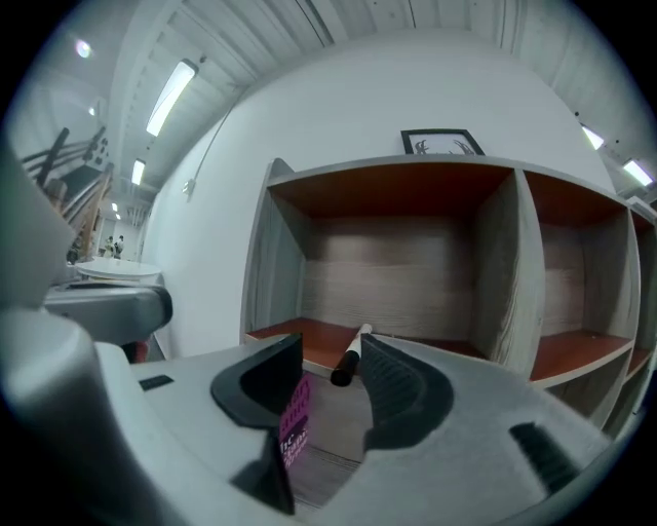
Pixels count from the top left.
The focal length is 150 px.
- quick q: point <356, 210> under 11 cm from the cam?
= no
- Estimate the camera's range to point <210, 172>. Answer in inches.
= 26.3
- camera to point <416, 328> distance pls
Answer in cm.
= 21.6
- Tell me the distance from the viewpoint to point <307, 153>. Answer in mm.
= 378
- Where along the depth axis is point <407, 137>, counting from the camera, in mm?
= 257
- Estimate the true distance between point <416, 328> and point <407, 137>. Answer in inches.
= 14.6
